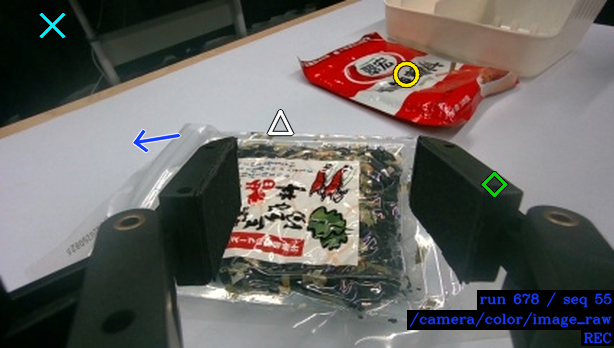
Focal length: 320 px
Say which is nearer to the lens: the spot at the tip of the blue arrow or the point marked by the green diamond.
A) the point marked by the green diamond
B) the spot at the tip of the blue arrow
A
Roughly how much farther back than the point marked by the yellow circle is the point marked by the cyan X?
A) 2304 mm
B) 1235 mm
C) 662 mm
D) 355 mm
B
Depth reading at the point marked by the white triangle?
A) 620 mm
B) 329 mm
B
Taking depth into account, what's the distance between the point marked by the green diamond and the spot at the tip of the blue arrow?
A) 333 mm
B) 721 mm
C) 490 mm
A
